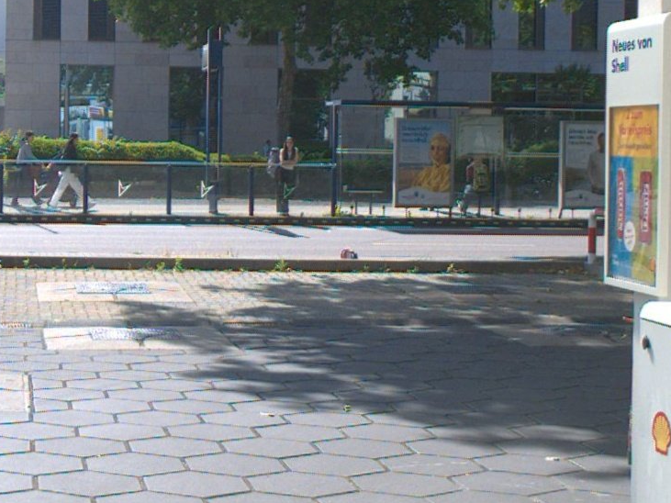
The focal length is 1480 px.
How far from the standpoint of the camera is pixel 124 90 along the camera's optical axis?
220ft

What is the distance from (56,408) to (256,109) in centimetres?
5995

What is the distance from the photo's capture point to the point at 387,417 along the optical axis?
29.2ft

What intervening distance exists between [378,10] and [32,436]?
4692 cm

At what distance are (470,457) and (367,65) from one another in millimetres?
57090

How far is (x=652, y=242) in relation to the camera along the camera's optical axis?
5112 millimetres

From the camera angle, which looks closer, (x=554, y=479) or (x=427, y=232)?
(x=554, y=479)

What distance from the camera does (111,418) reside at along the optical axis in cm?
854

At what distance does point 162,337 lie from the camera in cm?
1234

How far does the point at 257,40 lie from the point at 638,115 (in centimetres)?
5077

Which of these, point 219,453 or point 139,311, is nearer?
point 219,453

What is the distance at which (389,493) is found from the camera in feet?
23.1

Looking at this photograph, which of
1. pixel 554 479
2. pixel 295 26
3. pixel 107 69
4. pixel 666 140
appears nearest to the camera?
pixel 666 140

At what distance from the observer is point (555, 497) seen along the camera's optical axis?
6.97 meters

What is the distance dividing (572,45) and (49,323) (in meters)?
60.0

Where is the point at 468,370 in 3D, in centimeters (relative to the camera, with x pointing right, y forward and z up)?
(93, 1089, -80)

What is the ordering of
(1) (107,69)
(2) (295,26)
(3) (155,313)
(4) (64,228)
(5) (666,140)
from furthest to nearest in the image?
(1) (107,69)
(2) (295,26)
(4) (64,228)
(3) (155,313)
(5) (666,140)

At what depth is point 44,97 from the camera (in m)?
66.4

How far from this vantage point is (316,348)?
12.1 meters

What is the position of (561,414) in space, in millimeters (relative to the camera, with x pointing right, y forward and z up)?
(1346, 9305, -930)

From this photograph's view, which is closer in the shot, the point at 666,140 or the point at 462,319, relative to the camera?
the point at 666,140

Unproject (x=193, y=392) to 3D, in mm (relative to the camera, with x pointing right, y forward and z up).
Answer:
(-922, 9672, -873)

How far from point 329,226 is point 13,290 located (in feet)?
53.6
